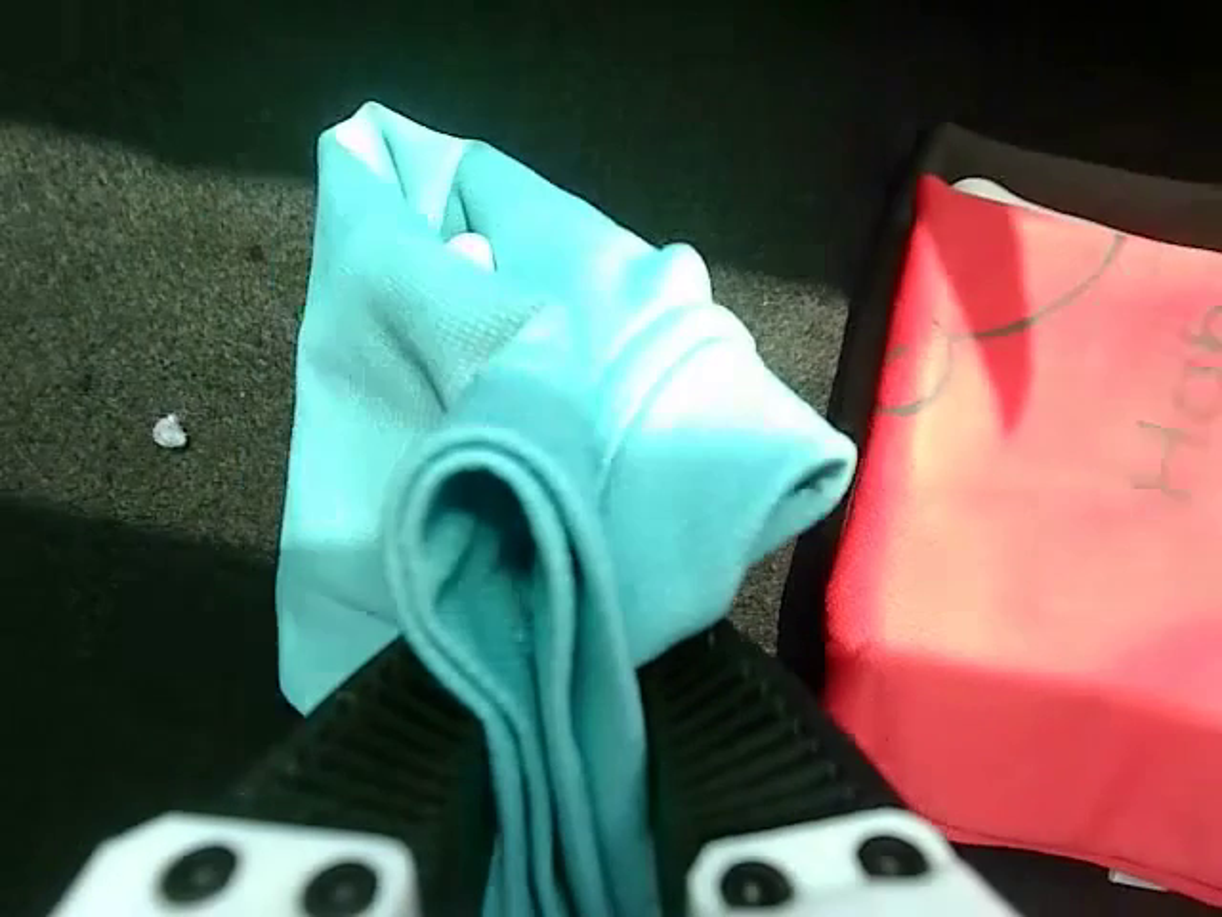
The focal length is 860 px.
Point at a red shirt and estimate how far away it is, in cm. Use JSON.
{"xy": [1030, 574], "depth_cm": 19.2}
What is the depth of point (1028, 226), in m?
0.193
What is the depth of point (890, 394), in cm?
19.7
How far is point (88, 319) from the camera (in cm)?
23.1
